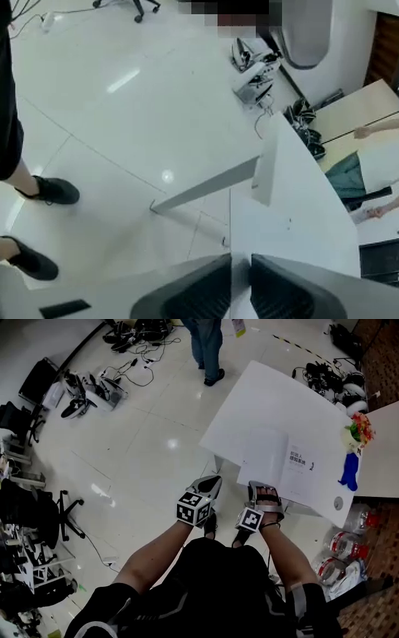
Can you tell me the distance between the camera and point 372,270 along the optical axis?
213.3cm

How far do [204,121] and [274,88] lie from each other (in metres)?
2.184

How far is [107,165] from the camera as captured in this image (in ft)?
2.702

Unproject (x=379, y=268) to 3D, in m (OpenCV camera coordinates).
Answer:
(4.379, 2.739, 1.988)

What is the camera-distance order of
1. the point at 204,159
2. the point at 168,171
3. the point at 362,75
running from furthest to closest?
the point at 362,75
the point at 204,159
the point at 168,171

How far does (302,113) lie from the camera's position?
8.354ft

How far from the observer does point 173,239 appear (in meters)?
0.841

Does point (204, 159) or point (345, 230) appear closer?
point (345, 230)

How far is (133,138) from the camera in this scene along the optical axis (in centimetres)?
95.5

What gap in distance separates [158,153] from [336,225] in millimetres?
933

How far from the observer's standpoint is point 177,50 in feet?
4.763

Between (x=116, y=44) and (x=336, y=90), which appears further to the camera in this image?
(x=336, y=90)

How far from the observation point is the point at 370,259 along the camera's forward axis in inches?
91.90

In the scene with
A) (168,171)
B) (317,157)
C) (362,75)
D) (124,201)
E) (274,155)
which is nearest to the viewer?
(274,155)

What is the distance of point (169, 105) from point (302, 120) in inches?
96.76

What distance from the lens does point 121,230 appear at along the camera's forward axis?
74.1 centimetres

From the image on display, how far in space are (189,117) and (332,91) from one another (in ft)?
14.052

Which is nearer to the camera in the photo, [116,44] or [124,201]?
[124,201]

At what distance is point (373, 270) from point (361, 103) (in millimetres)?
4239

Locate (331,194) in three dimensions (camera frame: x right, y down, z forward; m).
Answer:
(0.326, 0.082, 0.318)

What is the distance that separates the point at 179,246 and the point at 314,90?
4.657 meters

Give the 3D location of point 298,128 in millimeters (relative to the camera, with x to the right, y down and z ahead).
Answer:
(1616, -560, 2390)

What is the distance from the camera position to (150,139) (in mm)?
1007
